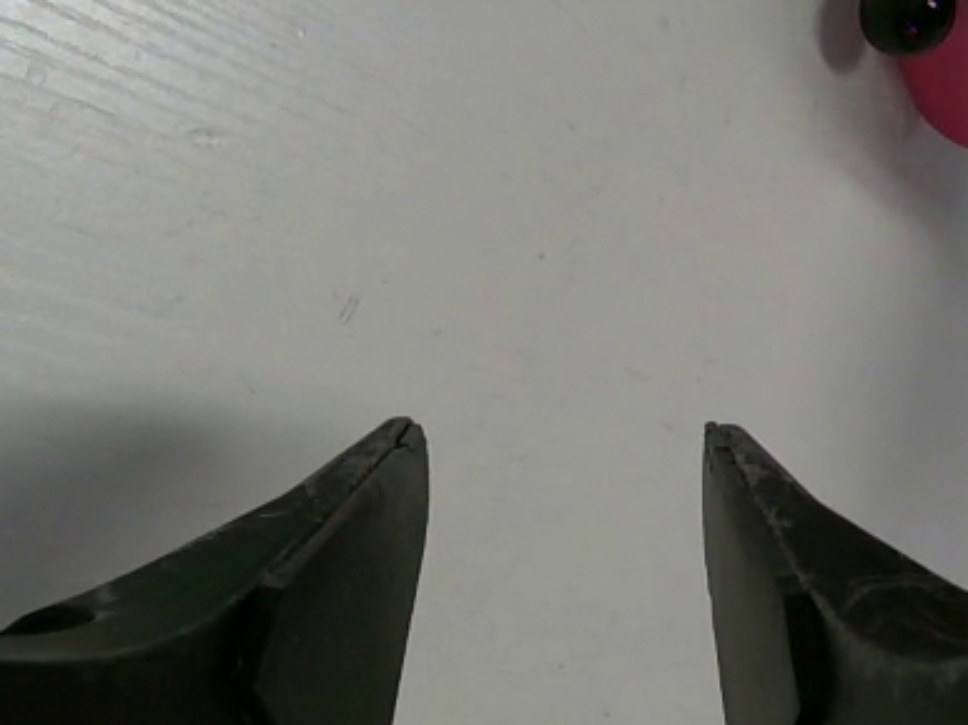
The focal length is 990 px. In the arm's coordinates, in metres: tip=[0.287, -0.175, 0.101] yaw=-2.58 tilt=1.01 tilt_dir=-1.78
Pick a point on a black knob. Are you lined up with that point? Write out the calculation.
Black knob: pixel (909, 3)
Going straight down, the gripper lands at: (264, 348)
Gap right in the picture ≈ 0.202 m
Gap up in the picture ≈ 0.081 m
Picture right, in the arm's axes = (cos(yaw), sin(yaw)) = (cos(-2.58), sin(-2.58)) = (-0.846, -0.533)
Picture up, in the arm's axes = (-sin(yaw), cos(yaw)) = (0.533, -0.846)
Move = gap right · picture right + gap up · picture up = 0.202 · (-0.846, -0.533) + 0.081 · (0.533, -0.846) = (-0.128, -0.176) m
Target = tip + move = (0.287, -0.175) + (-0.128, -0.176) = (0.159, -0.351) m
Length of the move = √((-0.128)² + (-0.176)²) = 0.218 m
Lined up (within 0.02 m)? 0.218 ≥ 0.02, so no
